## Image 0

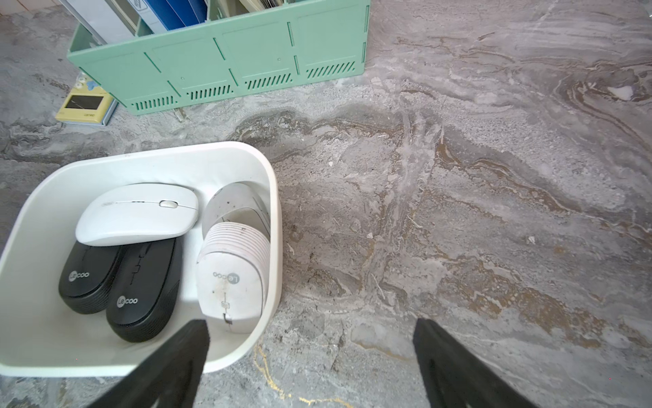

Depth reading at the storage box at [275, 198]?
183 mm
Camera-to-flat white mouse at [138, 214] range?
223 mm
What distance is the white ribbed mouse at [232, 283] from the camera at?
173 mm
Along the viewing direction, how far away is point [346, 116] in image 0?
280 mm
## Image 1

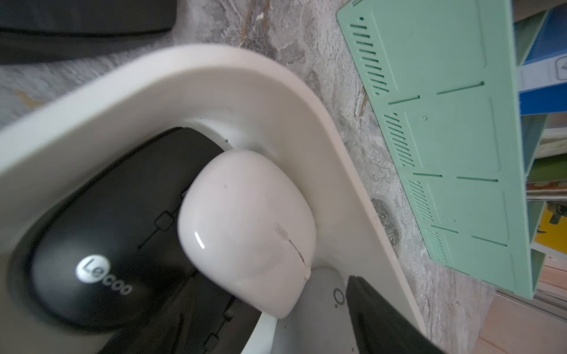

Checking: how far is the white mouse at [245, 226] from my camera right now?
84 mm
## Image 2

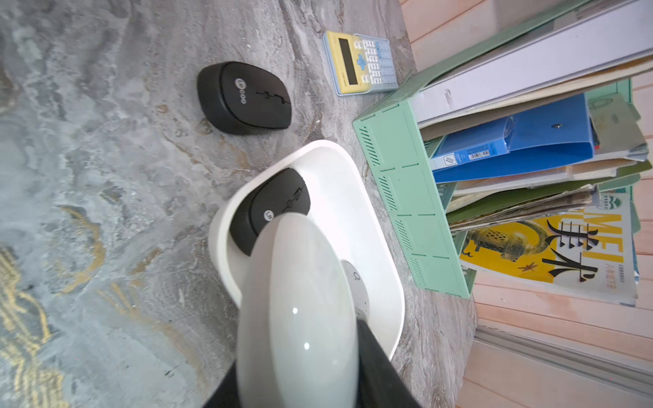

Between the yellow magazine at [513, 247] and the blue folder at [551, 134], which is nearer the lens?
the blue folder
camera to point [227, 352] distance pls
209 mm
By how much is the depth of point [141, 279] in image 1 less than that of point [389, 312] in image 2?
214 mm
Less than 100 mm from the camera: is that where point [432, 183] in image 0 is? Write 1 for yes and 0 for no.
0
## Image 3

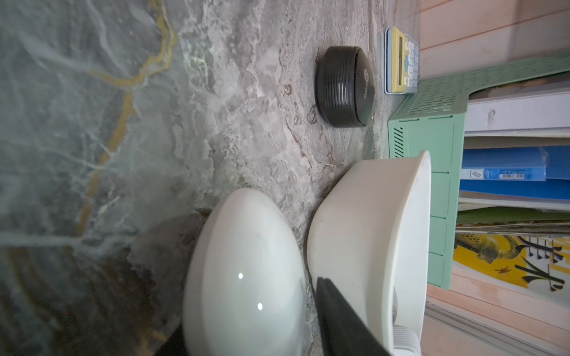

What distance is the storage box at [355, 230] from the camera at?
134 mm
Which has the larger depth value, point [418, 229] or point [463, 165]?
point [463, 165]
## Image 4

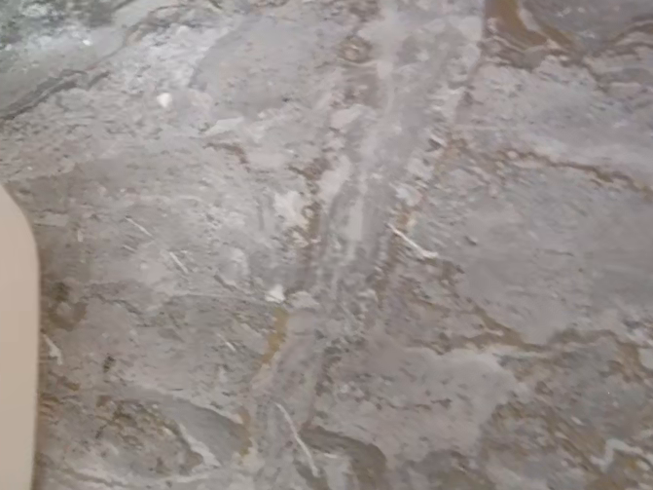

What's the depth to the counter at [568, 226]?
225 mm
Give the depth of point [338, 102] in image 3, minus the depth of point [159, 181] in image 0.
-100 mm
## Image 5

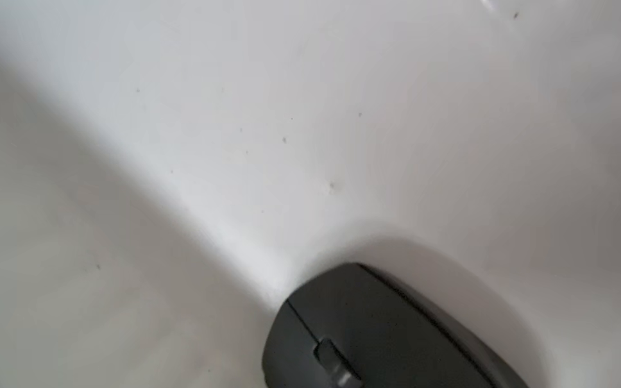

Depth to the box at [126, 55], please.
147 mm
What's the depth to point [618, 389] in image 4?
208 mm
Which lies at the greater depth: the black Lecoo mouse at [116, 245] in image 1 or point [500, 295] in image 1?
point [500, 295] in image 1
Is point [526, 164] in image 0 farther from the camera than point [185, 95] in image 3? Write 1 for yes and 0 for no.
1
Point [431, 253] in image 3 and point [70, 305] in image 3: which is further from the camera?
point [431, 253] in image 3
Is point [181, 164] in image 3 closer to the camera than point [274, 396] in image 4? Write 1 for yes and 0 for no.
1
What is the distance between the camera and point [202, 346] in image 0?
91 mm
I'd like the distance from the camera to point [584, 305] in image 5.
127 mm
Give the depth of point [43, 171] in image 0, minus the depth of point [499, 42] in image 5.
202 mm
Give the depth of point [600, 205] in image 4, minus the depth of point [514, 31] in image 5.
107 mm
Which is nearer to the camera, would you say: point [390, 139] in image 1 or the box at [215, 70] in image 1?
the box at [215, 70] in image 1
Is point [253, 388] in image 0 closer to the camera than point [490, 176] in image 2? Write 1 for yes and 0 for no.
1
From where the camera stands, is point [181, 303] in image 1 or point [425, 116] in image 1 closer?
point [181, 303] in image 1
